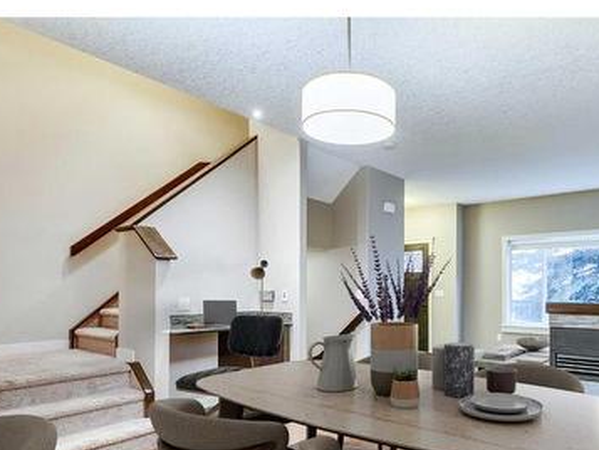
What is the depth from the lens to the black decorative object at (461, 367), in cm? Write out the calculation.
Edge pixels: (458, 343), (458, 398)
Real size across the line of sight ≈ 20.3 cm
Size in the image = 398 - 343 = 55 px
Focal length ≈ 470 px
Depth = focal length × real size / size in the image = 470 × 20.3 / 55 = 173.5 cm
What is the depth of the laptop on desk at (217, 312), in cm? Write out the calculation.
Edge pixels: (202, 312), (237, 312)
Real size across the line of sight ≈ 31.2 cm
Size in the image = 237 - 202 = 35 px
Depth = focal length × real size / size in the image = 470 × 31.2 / 35 = 419.0 cm
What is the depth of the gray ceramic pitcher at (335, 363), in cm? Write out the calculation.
Edge pixels: (333, 334), (333, 392)
Real size across the line of sight ≈ 22.7 cm
Size in the image = 392 - 334 = 58 px
Depth = focal length × real size / size in the image = 470 × 22.7 / 58 = 183.9 cm
